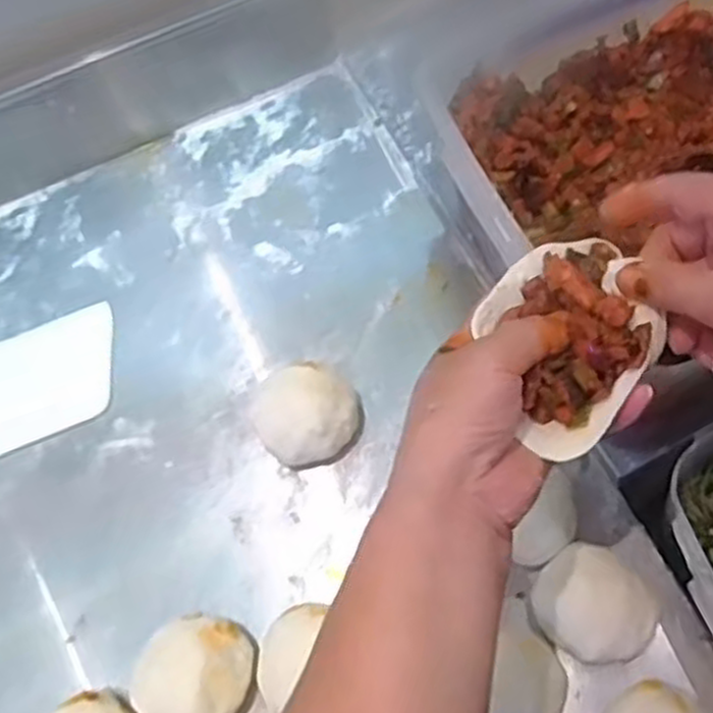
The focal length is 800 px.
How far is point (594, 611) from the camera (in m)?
0.481
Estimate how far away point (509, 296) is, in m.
0.349
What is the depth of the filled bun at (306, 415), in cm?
56.5
